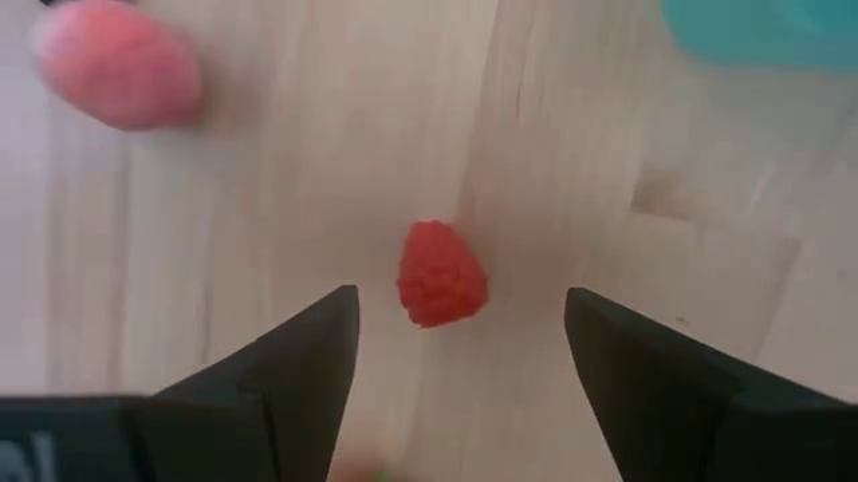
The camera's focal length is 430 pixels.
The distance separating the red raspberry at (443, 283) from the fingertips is 1.0 cm.
